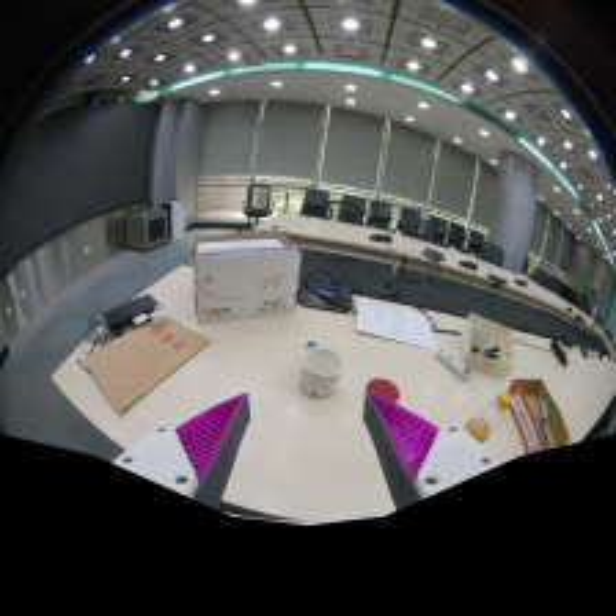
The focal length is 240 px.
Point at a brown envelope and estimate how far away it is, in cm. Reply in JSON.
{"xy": [149, 358], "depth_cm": 52.0}
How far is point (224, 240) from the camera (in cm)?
78.8
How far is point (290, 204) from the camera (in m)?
4.86
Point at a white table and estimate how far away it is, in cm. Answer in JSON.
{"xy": [290, 441], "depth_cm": 41.3}
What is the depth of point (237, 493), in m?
0.30
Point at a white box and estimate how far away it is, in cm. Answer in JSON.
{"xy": [246, 276], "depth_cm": 66.4}
